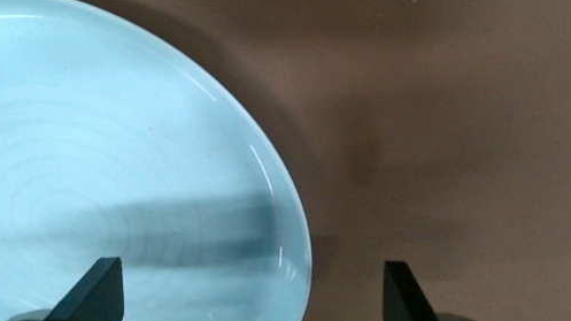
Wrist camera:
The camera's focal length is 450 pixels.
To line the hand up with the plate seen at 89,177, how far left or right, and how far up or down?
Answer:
60 millimetres left, 36 millimetres up
